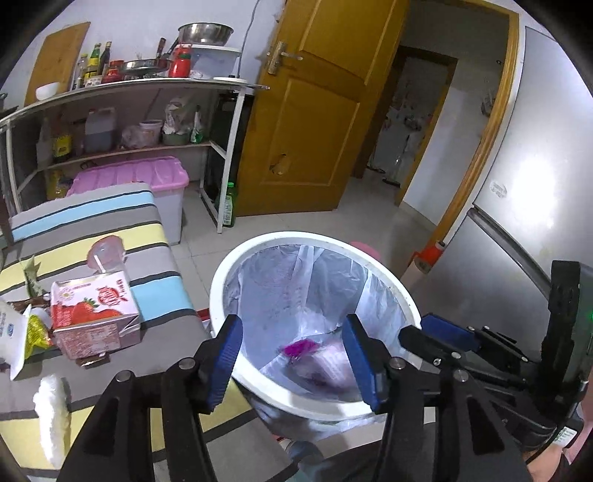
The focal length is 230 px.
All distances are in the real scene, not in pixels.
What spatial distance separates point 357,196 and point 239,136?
146.9 centimetres

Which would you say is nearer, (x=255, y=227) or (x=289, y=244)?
(x=289, y=244)

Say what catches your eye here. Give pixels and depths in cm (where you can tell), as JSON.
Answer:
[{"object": "striped cloth", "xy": [145, 235], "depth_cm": 23.8}, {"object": "white tissue wad", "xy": [50, 415]}, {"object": "purple snack wrapper", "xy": [298, 349]}, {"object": "white bin", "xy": [219, 289], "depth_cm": 20.5}, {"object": "blue-and-white pack", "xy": [11, 334]}, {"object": "grey refrigerator", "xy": [519, 208]}]

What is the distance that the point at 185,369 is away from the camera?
7.0cm

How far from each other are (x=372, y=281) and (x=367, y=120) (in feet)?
4.526

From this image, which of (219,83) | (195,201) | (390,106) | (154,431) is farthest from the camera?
(390,106)

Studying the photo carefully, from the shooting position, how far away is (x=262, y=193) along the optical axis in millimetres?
1238

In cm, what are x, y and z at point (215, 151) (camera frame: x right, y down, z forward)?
(-41.0, -56.5, 105.5)

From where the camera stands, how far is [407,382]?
6.2 cm

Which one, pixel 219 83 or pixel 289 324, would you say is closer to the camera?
pixel 289 324

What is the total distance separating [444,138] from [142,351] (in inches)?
102.32

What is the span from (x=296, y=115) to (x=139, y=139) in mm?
786

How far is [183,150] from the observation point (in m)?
1.072

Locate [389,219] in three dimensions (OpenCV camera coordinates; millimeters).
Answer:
(888, -372, 1969)

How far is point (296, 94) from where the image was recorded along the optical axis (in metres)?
0.918

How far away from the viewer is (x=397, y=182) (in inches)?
125.87

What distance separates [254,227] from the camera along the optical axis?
4.035 feet

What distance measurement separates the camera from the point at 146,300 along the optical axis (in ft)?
0.575
